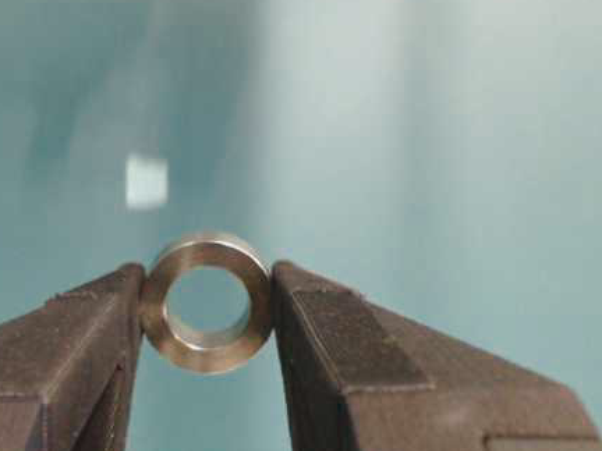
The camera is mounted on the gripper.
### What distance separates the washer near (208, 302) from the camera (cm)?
About 23.1 cm

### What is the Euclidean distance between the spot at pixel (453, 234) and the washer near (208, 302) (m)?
About 0.070 m

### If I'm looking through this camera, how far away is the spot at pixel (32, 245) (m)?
About 0.224 m

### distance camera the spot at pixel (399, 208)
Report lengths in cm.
About 24.6 cm

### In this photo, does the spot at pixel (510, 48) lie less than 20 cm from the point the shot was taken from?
No

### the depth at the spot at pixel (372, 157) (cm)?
About 25.0 cm

